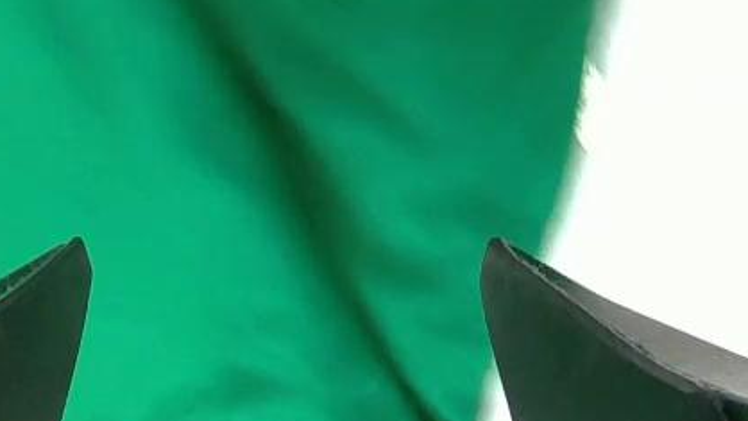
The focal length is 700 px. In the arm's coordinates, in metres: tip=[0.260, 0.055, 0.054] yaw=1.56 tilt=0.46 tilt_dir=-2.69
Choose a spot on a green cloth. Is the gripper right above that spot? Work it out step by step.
Green cloth: pixel (226, 8)
Where the gripper would land: (316, 177)
Gap right in the image ≈ -0.021 m
Gap up in the image ≈ 0.044 m
Image right, in the arm's axes = (cos(yaw), sin(yaw)) = (cos(1.56), sin(1.56)) = (0.011, 1.000)
Image up, in the arm's axes = (-sin(yaw), cos(yaw)) = (-1.000, 0.011)
Move = gap right × image right + gap up × image up = -0.021 × (0.011, 1.000) + 0.044 × (-1.000, 0.011) = (-0.044, -0.021) m
Target = tip + move = (0.260, 0.055) + (-0.044, -0.021) = (0.216, 0.034) m
Distance to move = √((-0.044)² + (-0.021)²) = 0.049 m
Lined up (within 0.02 m)? 0.049 ≥ 0.02, so no
